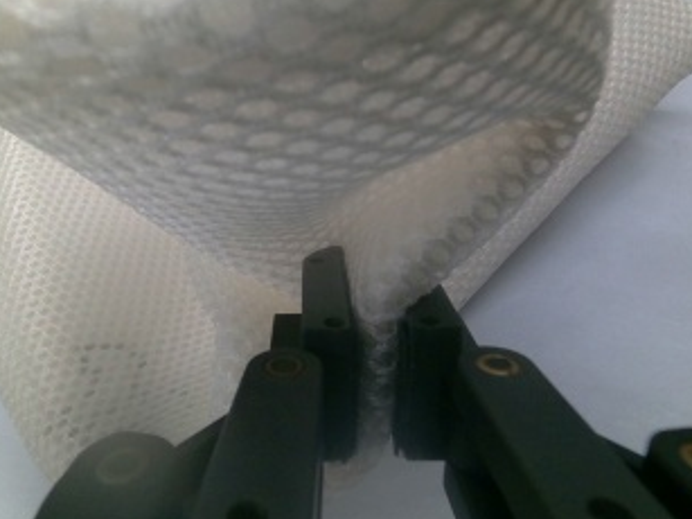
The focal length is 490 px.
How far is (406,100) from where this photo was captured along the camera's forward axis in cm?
6.5

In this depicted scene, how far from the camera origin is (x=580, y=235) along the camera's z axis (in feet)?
0.61

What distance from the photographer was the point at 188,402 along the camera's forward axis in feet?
0.46

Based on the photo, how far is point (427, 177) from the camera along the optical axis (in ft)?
0.29

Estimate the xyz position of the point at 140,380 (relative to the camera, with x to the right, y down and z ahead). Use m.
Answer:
(-0.060, 0.035, 0.140)

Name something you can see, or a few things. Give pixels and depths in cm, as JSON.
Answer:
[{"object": "cloth", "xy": [111, 294], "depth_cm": 15.9}]

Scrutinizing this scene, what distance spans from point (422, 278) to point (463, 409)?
24mm

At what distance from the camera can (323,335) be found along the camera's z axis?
77 mm

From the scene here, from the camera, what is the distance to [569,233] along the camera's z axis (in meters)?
0.19

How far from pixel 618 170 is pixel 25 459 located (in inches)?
9.72

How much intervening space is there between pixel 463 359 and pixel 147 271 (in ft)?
0.41

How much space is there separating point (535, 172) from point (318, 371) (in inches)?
1.89

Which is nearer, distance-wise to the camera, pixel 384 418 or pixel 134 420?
pixel 384 418

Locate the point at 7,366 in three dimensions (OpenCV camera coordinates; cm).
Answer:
(-10.8, 3.4, 14.9)

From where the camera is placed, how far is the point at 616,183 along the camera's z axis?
197 mm

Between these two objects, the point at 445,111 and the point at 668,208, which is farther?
the point at 668,208

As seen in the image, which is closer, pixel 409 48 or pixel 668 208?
pixel 409 48

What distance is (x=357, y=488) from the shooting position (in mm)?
144
